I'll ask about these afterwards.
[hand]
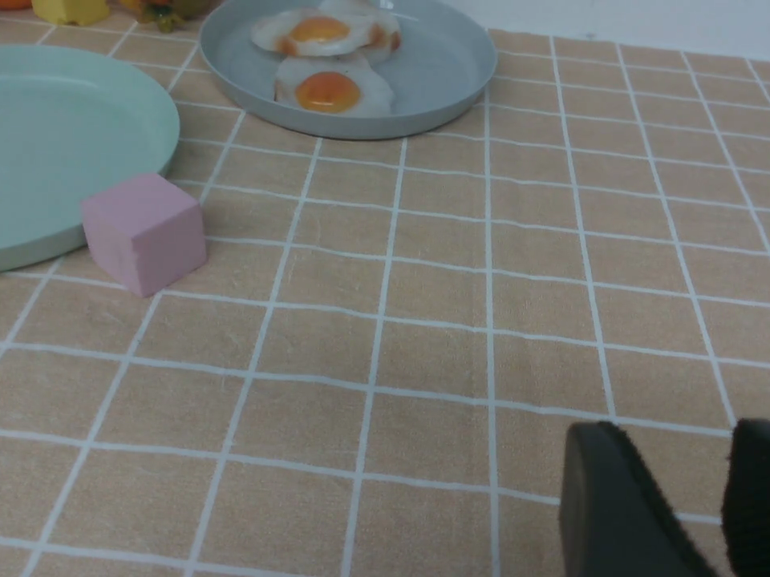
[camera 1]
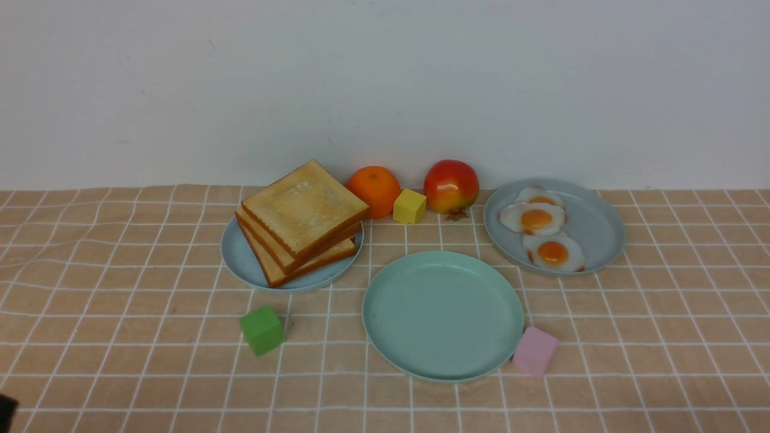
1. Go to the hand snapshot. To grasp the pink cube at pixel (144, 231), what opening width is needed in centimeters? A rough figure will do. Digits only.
5
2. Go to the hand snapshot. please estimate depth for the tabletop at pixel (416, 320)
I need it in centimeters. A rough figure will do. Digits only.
31
